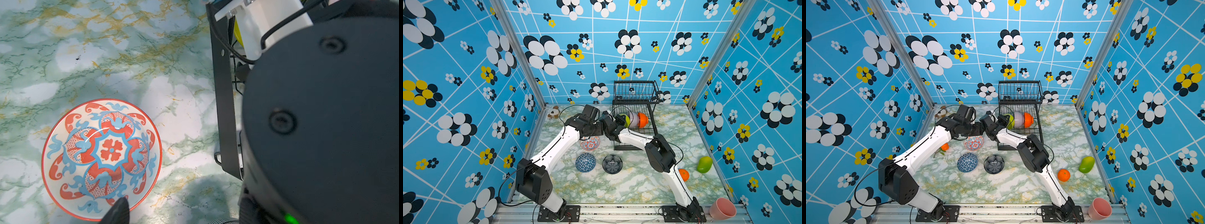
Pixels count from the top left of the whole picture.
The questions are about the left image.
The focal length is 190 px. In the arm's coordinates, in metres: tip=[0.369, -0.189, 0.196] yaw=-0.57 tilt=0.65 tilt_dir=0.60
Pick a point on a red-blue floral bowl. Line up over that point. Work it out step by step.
Red-blue floral bowl: at (101, 158)
Going straight down, the gripper lands at: (147, 159)
Offset right in the picture ≈ -0.057 m
Offset up in the picture ≈ 0.000 m
Picture right, in the arm's axes = (cos(yaw), sin(yaw)) = (cos(-0.57), sin(-0.57)) = (0.842, -0.540)
Picture up, in the arm's axes = (-sin(yaw), cos(yaw)) = (0.540, 0.842)
Move = offset right · picture right + offset up · picture up = -0.057 · (0.842, -0.540) + 0.000 · (0.540, 0.842) = (-0.048, 0.031) m
New position = tip + move = (0.369, -0.189) + (-0.048, 0.031) = (0.321, -0.158) m
Distance to move = √((-0.048)² + 0.031²) = 0.057 m
Lined up already (within 0.02 m)? 0.057 ≥ 0.02, so no
